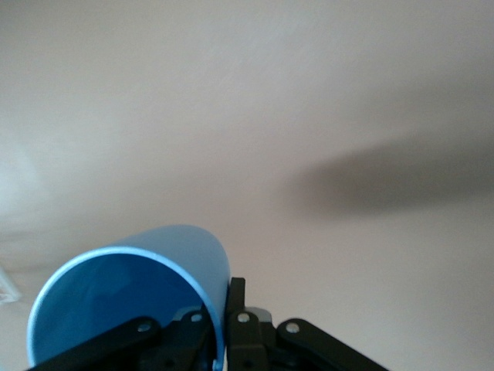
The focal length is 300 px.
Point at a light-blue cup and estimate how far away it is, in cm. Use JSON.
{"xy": [158, 272], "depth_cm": 19.5}
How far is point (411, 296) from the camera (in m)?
0.370
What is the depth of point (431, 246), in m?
0.338
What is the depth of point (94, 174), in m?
0.495
